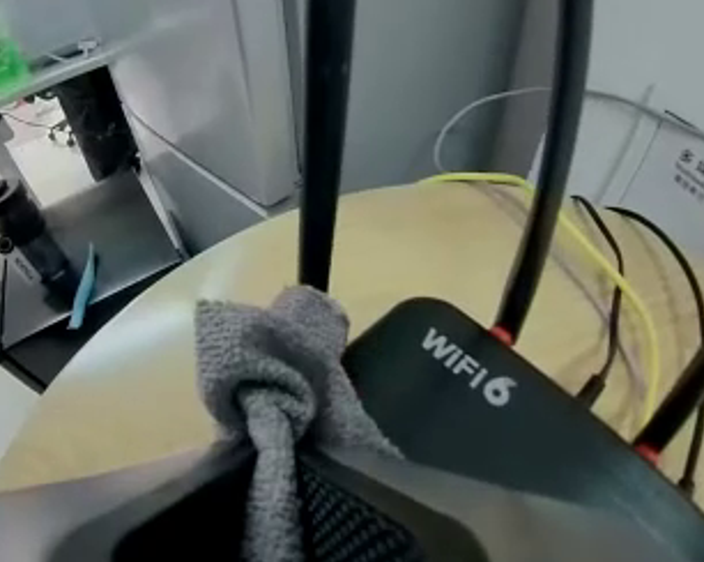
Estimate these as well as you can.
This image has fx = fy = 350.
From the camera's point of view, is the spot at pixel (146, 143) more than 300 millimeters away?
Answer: yes
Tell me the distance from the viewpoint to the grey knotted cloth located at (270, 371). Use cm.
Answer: Depth: 10.4 centimeters.
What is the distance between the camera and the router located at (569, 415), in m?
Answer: 0.124 meters.
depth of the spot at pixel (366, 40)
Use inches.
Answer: Around 11.7 inches.
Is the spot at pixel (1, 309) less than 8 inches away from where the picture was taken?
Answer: no
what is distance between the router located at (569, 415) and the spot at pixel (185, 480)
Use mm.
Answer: I'd say 134 millimeters.
